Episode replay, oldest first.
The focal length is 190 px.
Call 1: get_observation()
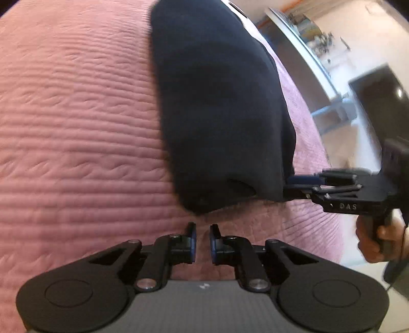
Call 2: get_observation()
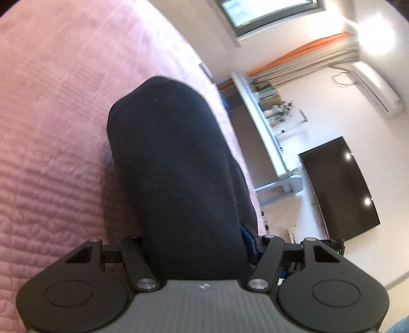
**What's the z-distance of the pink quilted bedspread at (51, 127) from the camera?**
11.8 centimetres

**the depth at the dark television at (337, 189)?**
145.0 centimetres

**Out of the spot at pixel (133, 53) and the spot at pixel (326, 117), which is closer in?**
The spot at pixel (133, 53)

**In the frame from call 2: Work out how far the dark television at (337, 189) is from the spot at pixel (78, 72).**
192.1 centimetres

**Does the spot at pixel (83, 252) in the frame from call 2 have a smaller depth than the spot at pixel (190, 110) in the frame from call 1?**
Yep

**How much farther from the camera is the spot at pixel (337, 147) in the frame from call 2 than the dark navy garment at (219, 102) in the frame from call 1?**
138.1 centimetres

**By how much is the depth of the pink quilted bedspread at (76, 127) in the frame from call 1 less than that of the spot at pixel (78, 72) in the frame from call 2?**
5.1 centimetres

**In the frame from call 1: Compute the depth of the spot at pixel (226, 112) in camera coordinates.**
15.3 centimetres

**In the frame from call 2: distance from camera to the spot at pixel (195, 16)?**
126.7 centimetres

